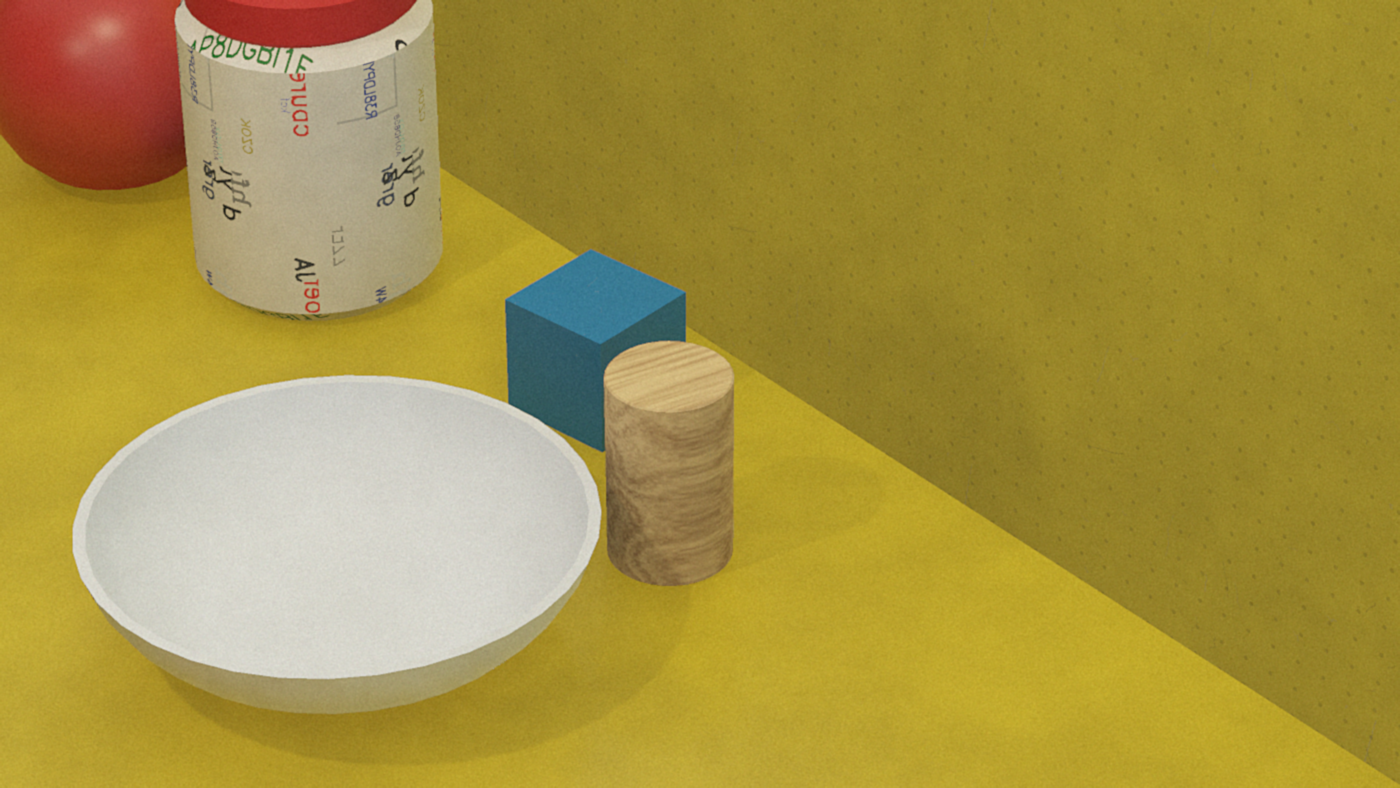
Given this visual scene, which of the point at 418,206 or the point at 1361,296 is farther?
the point at 1361,296

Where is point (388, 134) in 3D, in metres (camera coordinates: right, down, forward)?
(-0.086, -0.071, 1.036)

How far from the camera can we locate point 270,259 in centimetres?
104.8

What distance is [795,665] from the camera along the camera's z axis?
931mm

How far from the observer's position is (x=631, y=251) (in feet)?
5.229

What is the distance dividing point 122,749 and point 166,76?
0.256m

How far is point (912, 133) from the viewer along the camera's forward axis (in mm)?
1413

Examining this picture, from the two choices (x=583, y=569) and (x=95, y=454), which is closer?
(x=583, y=569)

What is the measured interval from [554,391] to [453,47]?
2.156ft

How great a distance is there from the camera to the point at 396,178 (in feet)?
3.428

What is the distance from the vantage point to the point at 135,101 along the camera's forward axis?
3.559 ft

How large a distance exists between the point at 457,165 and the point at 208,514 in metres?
0.730

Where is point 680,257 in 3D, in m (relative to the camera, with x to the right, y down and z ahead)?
(-0.008, -0.057, 1.566)

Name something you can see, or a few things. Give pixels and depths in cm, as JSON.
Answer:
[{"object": "block", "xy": [582, 338], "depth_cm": 99.4}]

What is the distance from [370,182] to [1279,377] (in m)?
0.394

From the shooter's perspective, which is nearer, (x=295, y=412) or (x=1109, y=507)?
(x=295, y=412)

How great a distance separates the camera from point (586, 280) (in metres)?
1.017

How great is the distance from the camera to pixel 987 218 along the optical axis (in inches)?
54.95
